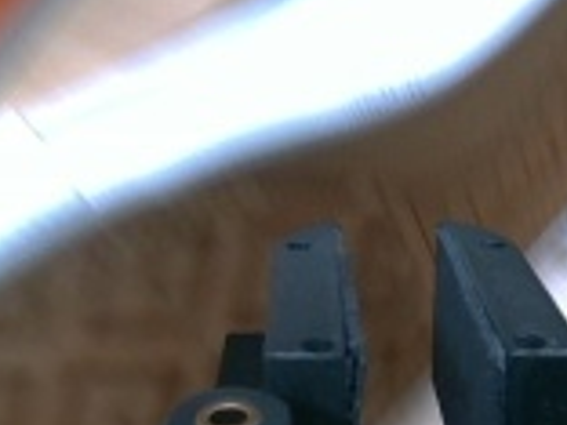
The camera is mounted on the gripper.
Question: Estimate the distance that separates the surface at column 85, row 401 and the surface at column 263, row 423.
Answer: My estimate is 2.3 inches.

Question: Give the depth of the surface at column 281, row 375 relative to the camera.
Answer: 2.9 inches, roughly.

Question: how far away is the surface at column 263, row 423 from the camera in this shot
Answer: Estimated at 2.7 inches.

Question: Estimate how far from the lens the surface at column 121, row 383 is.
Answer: I'd say 4.8 inches.

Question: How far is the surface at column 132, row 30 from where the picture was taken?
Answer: The depth is 9.1 inches.

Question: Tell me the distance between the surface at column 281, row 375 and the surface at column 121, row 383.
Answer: 2.2 inches or so.

